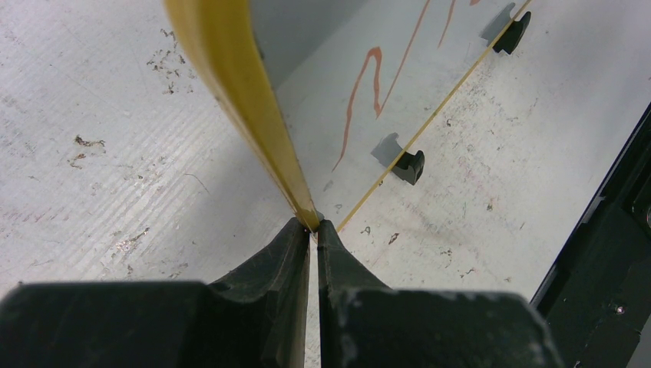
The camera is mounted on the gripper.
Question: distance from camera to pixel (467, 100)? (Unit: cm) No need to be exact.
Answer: Somewhere near 27 cm.

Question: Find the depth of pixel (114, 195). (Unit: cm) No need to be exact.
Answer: Its depth is about 19 cm.

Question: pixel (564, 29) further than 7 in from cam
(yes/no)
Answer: Yes

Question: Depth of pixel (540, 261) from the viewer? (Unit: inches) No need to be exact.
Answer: Roughly 12 in.

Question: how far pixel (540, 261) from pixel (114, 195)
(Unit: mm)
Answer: Roughly 349 mm in a straight line.

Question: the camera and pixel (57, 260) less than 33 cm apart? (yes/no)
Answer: Yes

